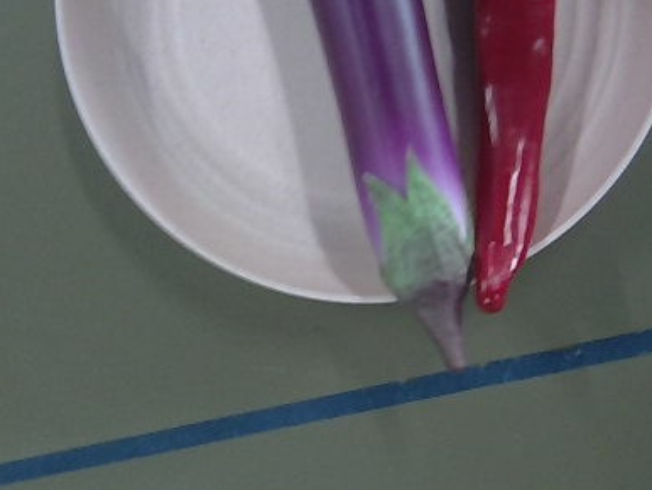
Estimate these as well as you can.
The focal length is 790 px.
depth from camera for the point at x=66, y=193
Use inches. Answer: Roughly 13.4 inches.
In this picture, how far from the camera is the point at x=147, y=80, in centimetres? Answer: Roughly 31.3 centimetres.
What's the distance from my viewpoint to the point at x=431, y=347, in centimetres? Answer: Roughly 32.5 centimetres.
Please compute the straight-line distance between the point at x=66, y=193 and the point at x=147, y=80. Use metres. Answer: Roughly 0.065 metres.
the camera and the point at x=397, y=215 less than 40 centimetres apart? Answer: Yep.
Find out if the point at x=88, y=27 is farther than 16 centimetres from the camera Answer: Yep.
